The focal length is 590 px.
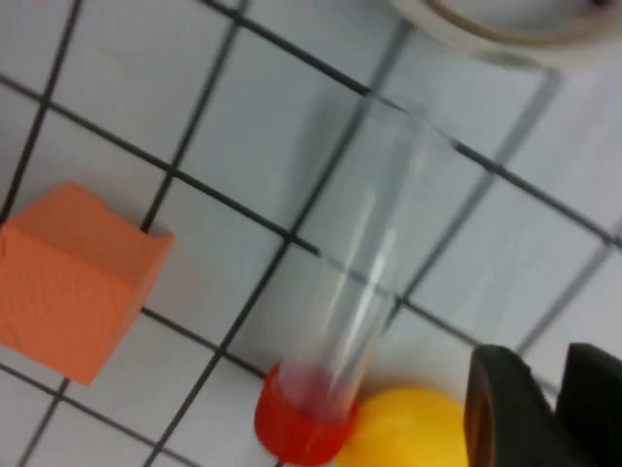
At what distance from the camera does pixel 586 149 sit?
0.16m

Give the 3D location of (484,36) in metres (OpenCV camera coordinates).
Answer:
(0.044, -0.052, 0.154)

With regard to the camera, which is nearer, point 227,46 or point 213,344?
point 227,46

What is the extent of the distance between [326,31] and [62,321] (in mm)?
105

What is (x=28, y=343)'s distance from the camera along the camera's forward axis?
16.3 centimetres

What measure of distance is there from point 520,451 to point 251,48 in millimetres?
126

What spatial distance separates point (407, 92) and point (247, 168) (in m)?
0.05

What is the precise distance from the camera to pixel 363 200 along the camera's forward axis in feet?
0.57

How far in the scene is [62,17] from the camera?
0.17m

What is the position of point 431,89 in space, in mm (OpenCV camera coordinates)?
(32, -41, 162)

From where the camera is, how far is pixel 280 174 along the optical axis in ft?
0.57

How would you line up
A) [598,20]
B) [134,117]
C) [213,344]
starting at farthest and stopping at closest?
[213,344], [134,117], [598,20]

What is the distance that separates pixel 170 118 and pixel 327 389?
0.305ft

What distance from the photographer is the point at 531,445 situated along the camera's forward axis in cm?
7.7

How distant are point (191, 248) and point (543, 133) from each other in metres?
0.11

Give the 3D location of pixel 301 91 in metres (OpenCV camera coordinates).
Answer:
(-0.003, -0.041, 0.165)

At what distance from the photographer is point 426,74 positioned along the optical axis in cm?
16.0

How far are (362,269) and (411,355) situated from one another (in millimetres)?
33

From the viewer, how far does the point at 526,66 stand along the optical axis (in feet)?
0.52

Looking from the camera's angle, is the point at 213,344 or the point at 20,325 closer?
the point at 20,325

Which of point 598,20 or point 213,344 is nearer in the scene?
point 598,20

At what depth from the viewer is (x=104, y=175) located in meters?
0.18

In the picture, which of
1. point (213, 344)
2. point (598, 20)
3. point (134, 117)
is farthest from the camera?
point (213, 344)
